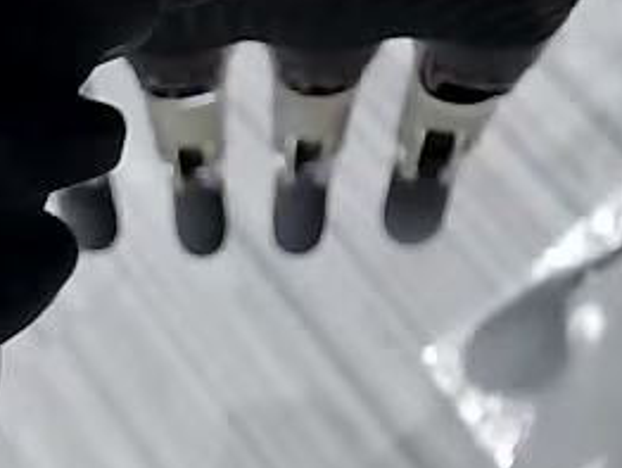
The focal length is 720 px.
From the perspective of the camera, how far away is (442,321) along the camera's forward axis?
594 millimetres

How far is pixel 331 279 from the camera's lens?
2.023 feet

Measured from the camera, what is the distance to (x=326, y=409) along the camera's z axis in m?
0.604

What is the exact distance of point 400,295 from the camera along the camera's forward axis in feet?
1.977

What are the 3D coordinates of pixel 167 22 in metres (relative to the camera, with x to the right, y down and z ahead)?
(-0.018, -0.025, 0.090)

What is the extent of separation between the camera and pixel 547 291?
584 mm

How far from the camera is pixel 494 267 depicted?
595 mm

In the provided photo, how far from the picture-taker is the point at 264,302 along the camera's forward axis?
62.6 centimetres

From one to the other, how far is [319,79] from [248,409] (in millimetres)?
538

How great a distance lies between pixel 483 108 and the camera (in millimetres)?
128

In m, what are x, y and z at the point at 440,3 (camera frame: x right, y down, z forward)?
(0.014, -0.025, 0.088)

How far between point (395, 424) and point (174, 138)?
489 millimetres

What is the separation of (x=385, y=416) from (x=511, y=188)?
207 mm

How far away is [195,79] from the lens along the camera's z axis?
0.380 ft

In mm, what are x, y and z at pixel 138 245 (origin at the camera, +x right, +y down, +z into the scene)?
(-160, 11, 662)
